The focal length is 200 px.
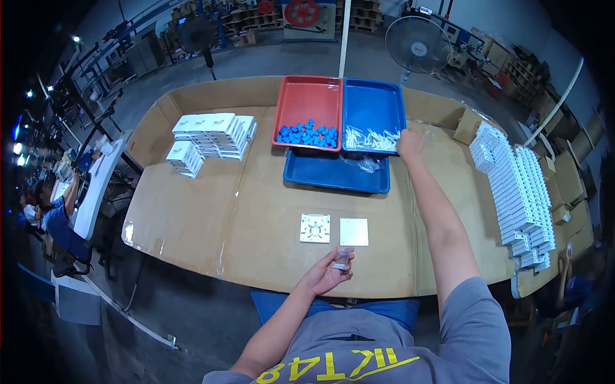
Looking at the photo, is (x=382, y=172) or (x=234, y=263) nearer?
(x=234, y=263)

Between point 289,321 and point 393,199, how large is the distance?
19.70 inches

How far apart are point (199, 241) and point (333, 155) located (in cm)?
55.5

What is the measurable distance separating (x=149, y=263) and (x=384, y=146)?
1772mm

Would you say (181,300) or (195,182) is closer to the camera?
(195,182)

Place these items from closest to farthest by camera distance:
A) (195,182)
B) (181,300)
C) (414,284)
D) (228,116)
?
(414,284) → (228,116) → (195,182) → (181,300)

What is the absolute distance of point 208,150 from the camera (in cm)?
67.3

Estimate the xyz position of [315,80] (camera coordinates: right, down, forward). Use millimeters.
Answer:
(9, -464, 690)

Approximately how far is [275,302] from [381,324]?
308mm

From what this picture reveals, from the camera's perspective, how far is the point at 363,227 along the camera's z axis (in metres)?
0.59

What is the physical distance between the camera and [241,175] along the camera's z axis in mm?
681

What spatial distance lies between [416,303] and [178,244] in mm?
843

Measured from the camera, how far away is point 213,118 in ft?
1.92

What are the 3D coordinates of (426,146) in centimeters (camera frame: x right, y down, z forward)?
(49.5, -22.3, 73.5)

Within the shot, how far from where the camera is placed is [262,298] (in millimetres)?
538

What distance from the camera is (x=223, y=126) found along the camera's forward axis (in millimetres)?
569

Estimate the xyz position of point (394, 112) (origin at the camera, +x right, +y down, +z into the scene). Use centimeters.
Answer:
(31.9, -33.0, 67.3)

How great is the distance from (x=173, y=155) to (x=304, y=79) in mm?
587

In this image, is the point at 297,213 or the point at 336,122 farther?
the point at 336,122

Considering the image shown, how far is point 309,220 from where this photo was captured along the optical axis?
0.60 metres

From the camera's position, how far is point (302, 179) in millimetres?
643

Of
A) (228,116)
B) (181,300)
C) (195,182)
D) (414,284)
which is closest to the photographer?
(414,284)

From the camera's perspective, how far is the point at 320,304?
527mm
